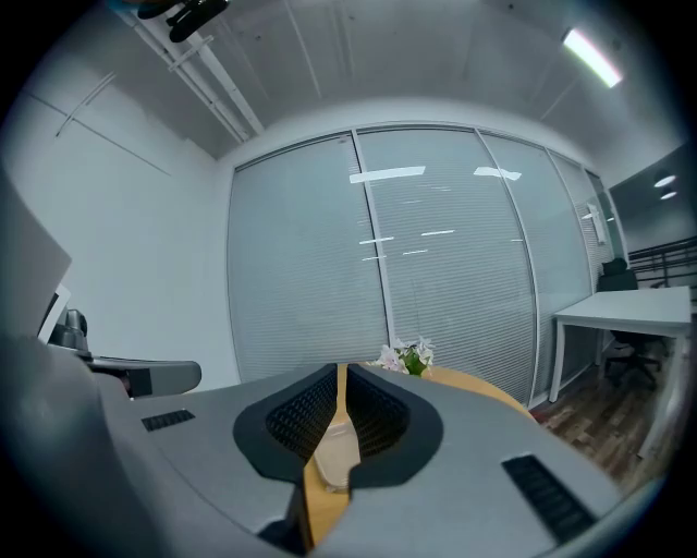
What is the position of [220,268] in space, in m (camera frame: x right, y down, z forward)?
(-0.921, -0.102, 1.018)

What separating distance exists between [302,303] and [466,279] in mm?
1008

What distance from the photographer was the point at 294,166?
3.411 feet

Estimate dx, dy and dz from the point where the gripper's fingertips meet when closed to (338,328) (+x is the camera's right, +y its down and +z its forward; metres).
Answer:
(-0.049, 0.214, 0.829)

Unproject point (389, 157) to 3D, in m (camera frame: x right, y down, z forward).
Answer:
(0.290, -0.873, 0.967)

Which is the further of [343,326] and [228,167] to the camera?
[228,167]

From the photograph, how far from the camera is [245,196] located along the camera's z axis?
1.07 m

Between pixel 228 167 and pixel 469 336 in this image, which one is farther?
pixel 228 167

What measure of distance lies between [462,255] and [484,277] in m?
0.20

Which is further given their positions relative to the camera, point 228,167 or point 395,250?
point 228,167

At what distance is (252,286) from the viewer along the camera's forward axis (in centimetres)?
101.1

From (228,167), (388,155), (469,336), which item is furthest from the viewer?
(228,167)

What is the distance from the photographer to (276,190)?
3.413ft

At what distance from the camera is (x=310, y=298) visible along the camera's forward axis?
0.96 meters

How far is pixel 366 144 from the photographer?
992 millimetres

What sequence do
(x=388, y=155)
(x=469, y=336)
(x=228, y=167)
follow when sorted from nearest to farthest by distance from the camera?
(x=469, y=336) → (x=388, y=155) → (x=228, y=167)

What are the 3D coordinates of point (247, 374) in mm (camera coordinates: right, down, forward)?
(-706, 648, 971)

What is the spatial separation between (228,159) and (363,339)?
1.88m

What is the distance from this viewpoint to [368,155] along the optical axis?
0.98 m

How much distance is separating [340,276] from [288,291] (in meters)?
0.34

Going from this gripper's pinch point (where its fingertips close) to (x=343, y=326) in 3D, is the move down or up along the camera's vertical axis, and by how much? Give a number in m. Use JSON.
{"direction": "down", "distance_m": 0.200}

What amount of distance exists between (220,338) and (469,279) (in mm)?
1713

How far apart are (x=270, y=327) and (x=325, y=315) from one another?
14.71 inches

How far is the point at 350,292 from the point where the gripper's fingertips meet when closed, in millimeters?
838

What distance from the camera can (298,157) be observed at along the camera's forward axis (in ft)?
3.42

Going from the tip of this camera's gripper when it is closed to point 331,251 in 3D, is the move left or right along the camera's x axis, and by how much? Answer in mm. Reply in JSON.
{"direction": "left", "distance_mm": 90}

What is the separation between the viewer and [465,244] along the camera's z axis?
34.64 inches
